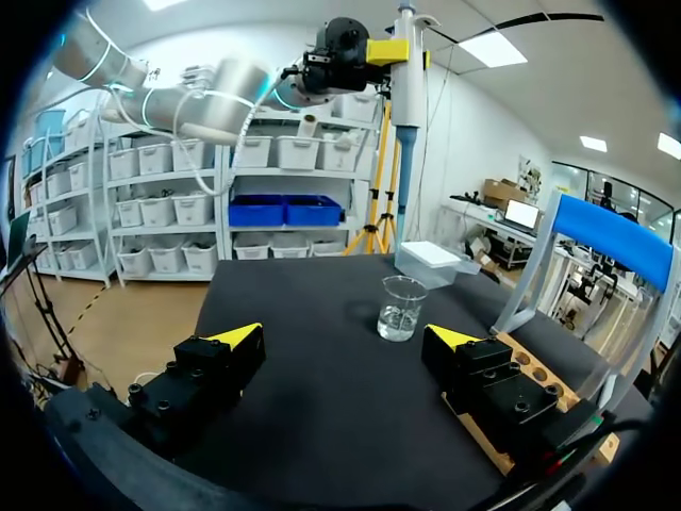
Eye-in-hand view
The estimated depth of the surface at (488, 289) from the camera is 0.476 metres.
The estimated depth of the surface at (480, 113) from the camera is 2.402 metres.
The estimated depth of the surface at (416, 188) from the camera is 2.481 metres.
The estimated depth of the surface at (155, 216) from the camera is 1.270 metres.
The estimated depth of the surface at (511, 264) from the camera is 2.592 metres.
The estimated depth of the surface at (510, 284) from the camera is 1.832 metres.
